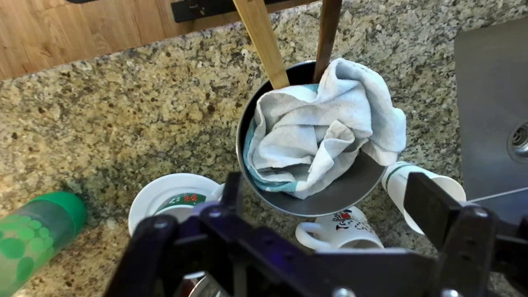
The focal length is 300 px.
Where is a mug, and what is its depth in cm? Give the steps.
Pixel: (344, 227)
Opposite edges: (295, 229), (371, 227)
Apparent size = √((371 - 295)² + (229 - 227)²) = 76 px
Physical size ≈ 12.2 cm
Depth = focal length · physical size / apparent size = 300 · 12.2 / 76 = 48.2 cm
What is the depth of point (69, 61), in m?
1.22
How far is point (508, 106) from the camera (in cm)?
50.1
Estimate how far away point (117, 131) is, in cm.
48.2
